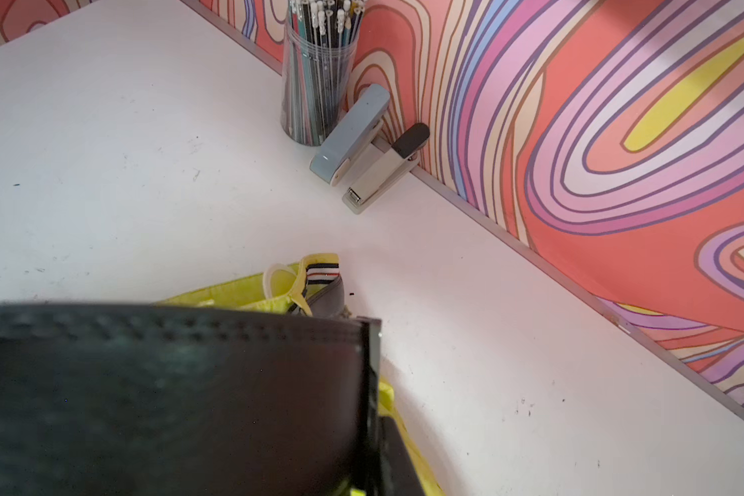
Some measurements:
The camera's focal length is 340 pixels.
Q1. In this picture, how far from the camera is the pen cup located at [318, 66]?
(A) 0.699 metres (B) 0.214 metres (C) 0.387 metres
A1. C

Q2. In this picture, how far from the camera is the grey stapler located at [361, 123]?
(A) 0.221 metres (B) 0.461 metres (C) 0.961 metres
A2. B

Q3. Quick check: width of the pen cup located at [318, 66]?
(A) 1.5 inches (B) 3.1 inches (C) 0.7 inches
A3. B

